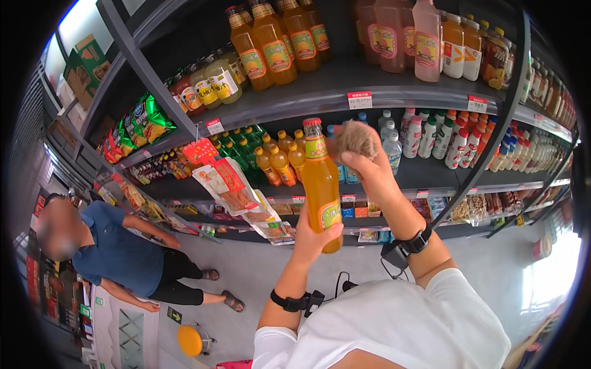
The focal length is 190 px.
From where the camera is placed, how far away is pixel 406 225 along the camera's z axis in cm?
28.6

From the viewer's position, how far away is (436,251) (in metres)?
0.278

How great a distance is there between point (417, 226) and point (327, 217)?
0.555 ft

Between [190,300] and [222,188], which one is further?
[190,300]

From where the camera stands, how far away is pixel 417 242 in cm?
28.5

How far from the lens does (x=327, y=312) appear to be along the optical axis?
0.318m

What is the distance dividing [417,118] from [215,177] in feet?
2.374

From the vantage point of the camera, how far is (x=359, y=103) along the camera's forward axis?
0.353m

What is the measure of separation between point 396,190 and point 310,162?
149 millimetres

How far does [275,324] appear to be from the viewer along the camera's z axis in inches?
13.68

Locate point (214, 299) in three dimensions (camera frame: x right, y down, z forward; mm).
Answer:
(-660, 850, 1212)

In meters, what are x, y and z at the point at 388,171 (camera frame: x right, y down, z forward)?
(0.140, -0.031, 0.269)

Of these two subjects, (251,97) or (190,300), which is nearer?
(251,97)

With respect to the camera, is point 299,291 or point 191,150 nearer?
point 299,291

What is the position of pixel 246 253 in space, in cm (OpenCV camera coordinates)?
(-45.4, 54.5, 155.7)

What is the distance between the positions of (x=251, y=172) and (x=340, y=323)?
0.760 meters

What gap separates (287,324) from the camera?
0.345m

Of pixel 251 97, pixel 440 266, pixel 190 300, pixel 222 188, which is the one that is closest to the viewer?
pixel 440 266

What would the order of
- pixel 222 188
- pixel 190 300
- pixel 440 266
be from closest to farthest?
pixel 440 266 < pixel 222 188 < pixel 190 300

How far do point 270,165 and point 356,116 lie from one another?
0.381 meters

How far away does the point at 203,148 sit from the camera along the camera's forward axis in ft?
1.617

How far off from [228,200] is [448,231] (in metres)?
1.132

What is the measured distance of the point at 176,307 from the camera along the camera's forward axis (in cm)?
138.8
